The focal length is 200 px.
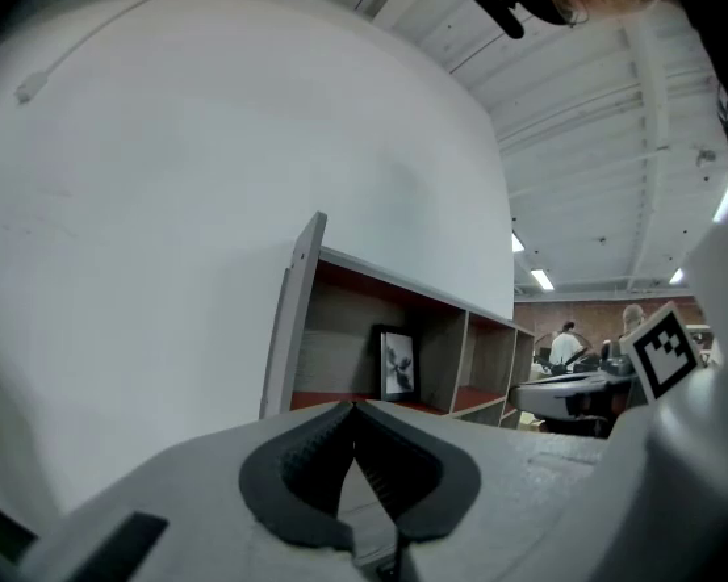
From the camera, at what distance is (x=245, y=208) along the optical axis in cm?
29.4

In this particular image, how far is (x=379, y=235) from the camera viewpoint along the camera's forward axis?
17.01 inches

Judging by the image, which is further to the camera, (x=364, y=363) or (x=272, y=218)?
(x=364, y=363)

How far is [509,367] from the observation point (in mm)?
495

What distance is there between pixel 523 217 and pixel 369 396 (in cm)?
307.9

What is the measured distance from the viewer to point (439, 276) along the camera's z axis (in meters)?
0.528

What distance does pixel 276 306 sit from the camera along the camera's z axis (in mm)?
311

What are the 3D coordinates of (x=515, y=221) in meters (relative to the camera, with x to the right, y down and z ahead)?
(2.100, -0.992, 2.345)

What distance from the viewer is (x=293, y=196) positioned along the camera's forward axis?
340 millimetres

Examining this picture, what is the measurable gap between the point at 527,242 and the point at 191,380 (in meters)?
3.919

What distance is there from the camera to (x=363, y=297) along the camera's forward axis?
0.399m

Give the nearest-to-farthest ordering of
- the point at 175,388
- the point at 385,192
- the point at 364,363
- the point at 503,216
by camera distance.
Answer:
the point at 175,388, the point at 364,363, the point at 385,192, the point at 503,216

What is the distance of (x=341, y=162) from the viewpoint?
0.399 meters

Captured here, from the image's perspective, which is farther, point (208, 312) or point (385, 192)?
point (385, 192)

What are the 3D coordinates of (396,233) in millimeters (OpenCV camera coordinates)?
(76, -137, 459)

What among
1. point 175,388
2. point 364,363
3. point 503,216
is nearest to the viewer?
point 175,388

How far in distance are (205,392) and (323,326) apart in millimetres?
230

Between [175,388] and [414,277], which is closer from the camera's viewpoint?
[175,388]

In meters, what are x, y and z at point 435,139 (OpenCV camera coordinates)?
(0.259, -0.544, 0.608)

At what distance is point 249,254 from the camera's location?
0.967 ft

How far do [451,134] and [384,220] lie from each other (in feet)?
2.067

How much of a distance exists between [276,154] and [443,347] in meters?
0.508

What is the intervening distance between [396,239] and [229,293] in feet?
1.183
